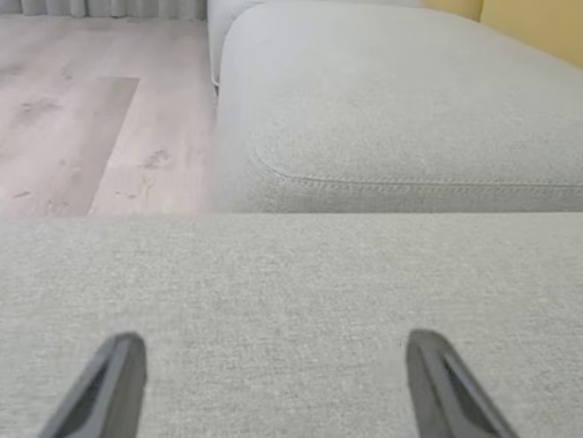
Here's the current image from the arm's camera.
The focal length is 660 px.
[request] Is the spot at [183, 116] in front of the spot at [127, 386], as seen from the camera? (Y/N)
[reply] N
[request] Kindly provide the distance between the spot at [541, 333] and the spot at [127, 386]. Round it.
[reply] The spot at [541, 333] and the spot at [127, 386] sit about 9 inches from each other.
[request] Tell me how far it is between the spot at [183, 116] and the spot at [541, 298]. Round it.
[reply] Between the spot at [183, 116] and the spot at [541, 298], the distance is 67 inches.
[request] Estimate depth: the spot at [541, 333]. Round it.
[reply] From where the picture was taken, the spot at [541, 333] is about 11 inches away.
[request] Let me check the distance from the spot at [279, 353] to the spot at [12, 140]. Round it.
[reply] As the crow flies, the spot at [279, 353] to the spot at [12, 140] is 62 inches.
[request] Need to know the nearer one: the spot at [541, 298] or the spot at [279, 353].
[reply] From the camera's viewpoint, the closer of the spot at [541, 298] and the spot at [279, 353] is the spot at [279, 353].
